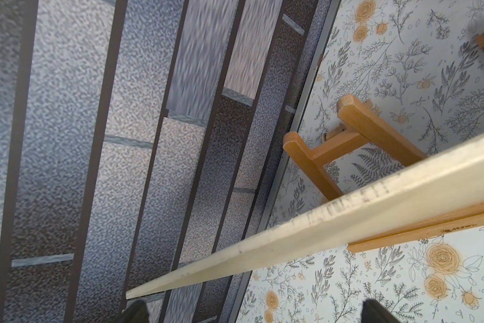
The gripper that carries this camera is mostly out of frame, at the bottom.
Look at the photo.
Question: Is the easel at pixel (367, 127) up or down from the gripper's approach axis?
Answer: Up.

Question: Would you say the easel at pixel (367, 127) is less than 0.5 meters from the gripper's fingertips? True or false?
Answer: True.

